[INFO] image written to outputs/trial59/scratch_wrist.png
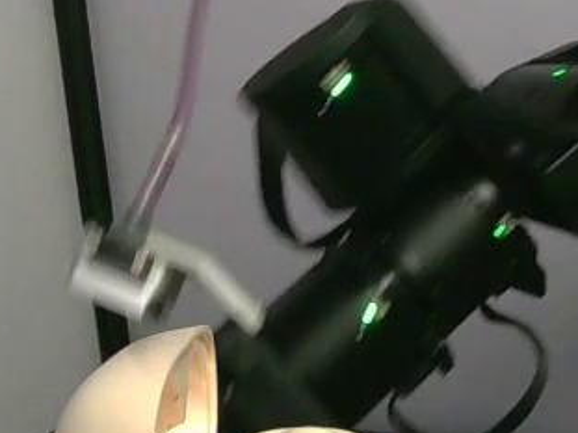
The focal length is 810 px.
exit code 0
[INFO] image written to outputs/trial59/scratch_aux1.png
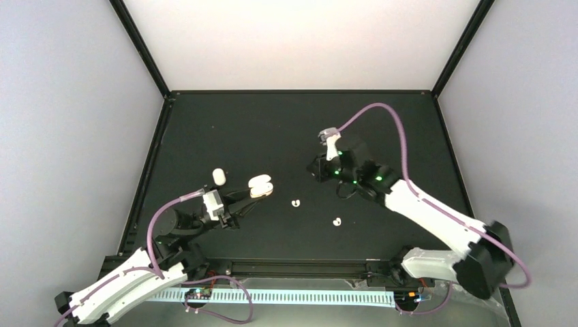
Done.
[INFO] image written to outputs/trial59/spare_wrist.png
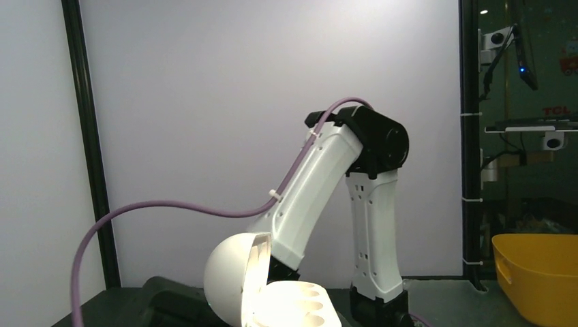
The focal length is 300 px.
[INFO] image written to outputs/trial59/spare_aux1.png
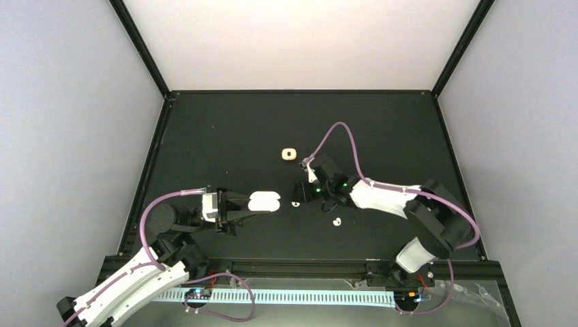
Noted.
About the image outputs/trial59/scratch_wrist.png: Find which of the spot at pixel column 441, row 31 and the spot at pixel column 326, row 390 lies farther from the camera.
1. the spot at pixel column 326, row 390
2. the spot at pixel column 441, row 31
2. the spot at pixel column 441, row 31
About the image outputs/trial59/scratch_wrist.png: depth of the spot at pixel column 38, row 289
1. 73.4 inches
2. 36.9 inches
2. 36.9 inches
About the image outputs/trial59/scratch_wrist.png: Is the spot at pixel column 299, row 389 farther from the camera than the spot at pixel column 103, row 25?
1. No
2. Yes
1. No
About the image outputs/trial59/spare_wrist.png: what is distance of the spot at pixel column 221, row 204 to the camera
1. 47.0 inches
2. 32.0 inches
2. 32.0 inches
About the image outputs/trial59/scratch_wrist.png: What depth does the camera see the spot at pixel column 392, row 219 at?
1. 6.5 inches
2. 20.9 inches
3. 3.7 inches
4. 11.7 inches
4. 11.7 inches
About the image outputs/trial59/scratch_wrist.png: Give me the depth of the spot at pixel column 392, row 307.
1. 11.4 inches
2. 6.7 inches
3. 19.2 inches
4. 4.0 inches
1. 11.4 inches
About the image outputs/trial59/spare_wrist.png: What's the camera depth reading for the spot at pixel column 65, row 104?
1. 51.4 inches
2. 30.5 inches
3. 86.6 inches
2. 30.5 inches
